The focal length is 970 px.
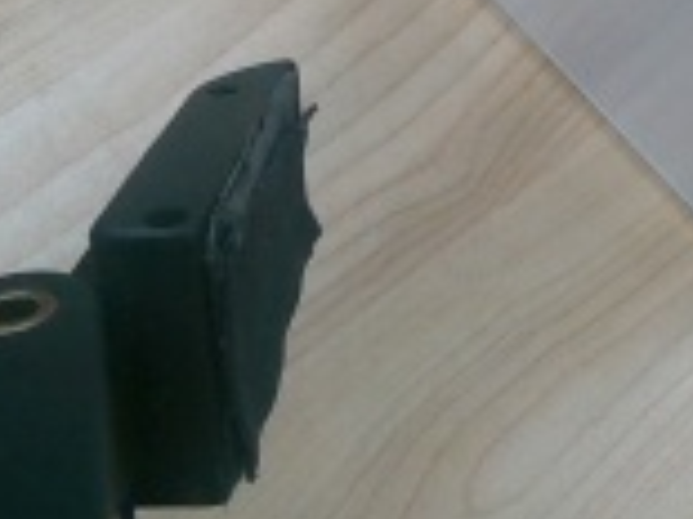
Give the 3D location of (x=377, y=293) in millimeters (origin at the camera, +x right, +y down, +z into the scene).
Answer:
(7, 7, 216)

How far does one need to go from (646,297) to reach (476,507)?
0.060 meters

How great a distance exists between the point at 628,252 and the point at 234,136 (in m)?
0.149

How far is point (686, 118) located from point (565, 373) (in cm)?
6.2

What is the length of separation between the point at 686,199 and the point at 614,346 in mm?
40

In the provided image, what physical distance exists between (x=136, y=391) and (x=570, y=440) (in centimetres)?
14.4

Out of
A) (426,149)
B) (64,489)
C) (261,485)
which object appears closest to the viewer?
(64,489)

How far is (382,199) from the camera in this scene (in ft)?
0.729

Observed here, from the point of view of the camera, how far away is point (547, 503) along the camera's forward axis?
20.5 cm

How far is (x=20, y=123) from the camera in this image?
0.735ft

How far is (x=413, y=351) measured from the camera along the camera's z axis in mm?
213

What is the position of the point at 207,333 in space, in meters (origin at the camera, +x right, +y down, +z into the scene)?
(-0.011, 0.006, 0.081)

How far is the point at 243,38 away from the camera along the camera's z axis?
232 millimetres

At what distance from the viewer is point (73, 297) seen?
7.9cm

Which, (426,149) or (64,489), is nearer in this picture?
(64,489)

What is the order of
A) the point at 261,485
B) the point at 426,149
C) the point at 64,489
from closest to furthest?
the point at 64,489
the point at 261,485
the point at 426,149

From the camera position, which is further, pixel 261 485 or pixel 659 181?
pixel 659 181

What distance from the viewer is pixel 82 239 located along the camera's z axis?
21.7cm

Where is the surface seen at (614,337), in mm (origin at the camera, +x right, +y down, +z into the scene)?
(60, 18, 215)

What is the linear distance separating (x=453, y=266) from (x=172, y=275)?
0.144m

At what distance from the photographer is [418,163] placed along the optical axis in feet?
0.737

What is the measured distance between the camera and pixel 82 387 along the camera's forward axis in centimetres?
6.9

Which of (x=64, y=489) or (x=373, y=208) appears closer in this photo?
(x=64, y=489)
